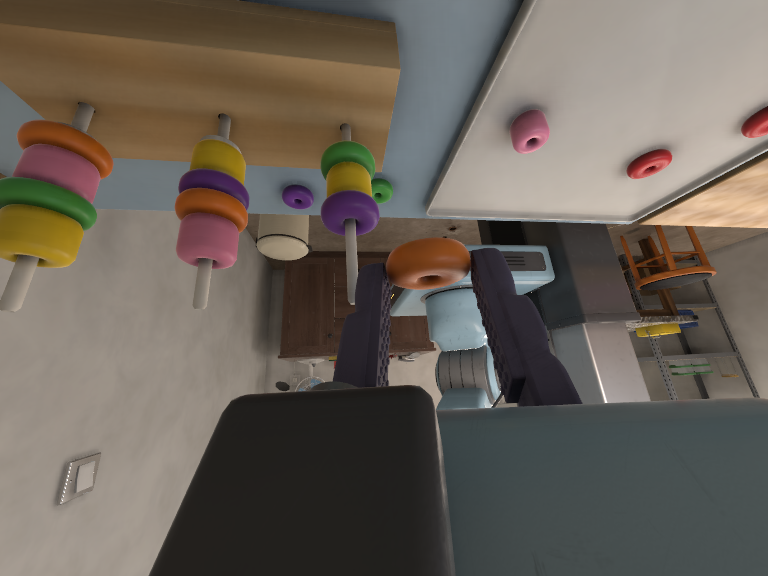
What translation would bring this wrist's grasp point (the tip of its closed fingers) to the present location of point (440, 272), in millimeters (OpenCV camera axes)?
(19, 0, -17)

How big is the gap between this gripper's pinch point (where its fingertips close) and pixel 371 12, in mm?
158

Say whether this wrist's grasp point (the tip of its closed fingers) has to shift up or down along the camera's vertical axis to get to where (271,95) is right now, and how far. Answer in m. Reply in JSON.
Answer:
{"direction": "up", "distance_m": 0.107}

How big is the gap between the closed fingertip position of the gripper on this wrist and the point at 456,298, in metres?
0.453

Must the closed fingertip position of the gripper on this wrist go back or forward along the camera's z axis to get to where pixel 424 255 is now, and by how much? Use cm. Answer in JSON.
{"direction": "back", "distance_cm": 2.4}

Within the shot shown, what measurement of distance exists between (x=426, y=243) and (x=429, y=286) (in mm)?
27

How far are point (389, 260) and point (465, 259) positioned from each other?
0.094 feet

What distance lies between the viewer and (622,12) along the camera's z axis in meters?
0.159

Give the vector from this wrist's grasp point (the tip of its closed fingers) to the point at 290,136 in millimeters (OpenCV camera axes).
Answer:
(-66, -98, 67)

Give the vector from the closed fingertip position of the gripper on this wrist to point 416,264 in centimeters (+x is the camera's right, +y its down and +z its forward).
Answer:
(0.9, -0.3, -2.2)

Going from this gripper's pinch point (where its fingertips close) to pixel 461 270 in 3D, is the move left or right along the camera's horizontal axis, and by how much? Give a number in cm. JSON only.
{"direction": "right", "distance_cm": 2.7}

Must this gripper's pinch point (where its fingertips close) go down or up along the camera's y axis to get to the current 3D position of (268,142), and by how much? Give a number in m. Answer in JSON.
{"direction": "up", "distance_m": 0.096}

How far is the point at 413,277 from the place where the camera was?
106mm

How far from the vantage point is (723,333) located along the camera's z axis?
8.740ft

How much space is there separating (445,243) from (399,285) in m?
0.028

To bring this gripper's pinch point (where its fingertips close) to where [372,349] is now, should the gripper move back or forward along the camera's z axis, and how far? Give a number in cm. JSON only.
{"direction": "back", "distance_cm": 3.5}

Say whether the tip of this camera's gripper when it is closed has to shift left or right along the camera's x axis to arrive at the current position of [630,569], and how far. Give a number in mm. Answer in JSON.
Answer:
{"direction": "right", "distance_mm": 29}

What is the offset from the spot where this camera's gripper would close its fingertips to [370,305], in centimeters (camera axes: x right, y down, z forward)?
(-0.7, 1.2, -2.1)

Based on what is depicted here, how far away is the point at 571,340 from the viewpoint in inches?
20.57

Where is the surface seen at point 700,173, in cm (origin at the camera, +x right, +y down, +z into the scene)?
(35.7, -12.9, 30.5)
